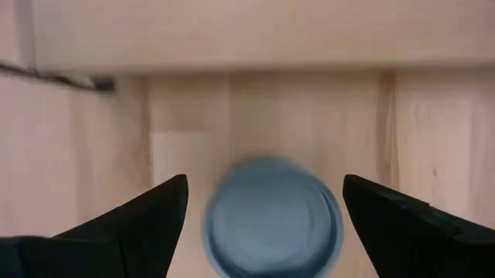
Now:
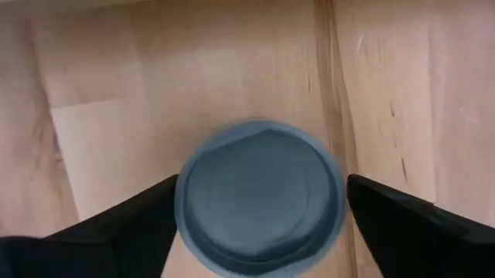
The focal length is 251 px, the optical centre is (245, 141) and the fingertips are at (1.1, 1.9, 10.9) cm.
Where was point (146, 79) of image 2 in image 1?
[232, 119]
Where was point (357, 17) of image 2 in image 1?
[414, 89]
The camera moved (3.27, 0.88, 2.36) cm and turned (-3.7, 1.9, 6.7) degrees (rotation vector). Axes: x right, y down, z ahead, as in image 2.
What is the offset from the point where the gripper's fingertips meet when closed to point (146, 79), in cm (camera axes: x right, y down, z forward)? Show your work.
In image 1: (232, 119)
Lens distortion: small
Corrected for the turn = (232, 119) rotated by (3.7, -1.9, -6.7) degrees = (220, 105)
Parallax in x = 220 − 146 = 74 px
Pixels from centre = 220 − 245 = -25 px
Depth = (focal length × move right − pixels from centre × move ahead) / parallax = (251 × 3.27 − (-25) × 2.36) / 74 = (820.77 − (-59)) / 74 = 879.77 / 74 = 11.9 cm
Right of the camera = (x − centre x) × depth / focal length = (146 − 245) × 11.9 / 251 = -4.7 cm
Down from the camera = (y − centre y) × depth / focal length = (79 − 141) × 11.9 / 251 = -2.9 cm
Offset = (right, down, depth) − fingertips = (-4.7, -2.9, 11.9) − (1.1, 1.9, 10.9) = (-5.8, -4.8, 1.0) cm
Is that point where the fingertips would close? no
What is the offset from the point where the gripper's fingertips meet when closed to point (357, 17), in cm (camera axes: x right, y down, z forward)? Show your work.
In image 1: (414, 89)
Lens distortion: small
Corrected for the turn = (414, 89) rotated by (3.7, -1.9, -6.7) degrees = (397, 54)
Parallax in x = 397 − 357 = 40 px
Pixels from centre = 397 − 245 = 152 px
Depth = (focal length × move right − pixels from centre × move ahead) / parallax = (251 × 3.27 − 152 × 2.36) / 40 = (820.77 − 358.72) / 40 = 462.05 / 40 = 11.6 cm
Right of the camera = (x − centre x) × depth / focal length = (357 − 245) × 11.6 / 251 = 5.2 cm
Down from the camera = (y − centre y) × depth / focal length = (17 − 141) × 11.6 / 251 = -5.7 cm
Offset = (right, down, depth) − fingertips = (5.2, -5.7, 11.6) − (1.1, 1.9, 10.9) = (4.1, -7.6, 0.7) cm
Is that point where the fingertips would close? no
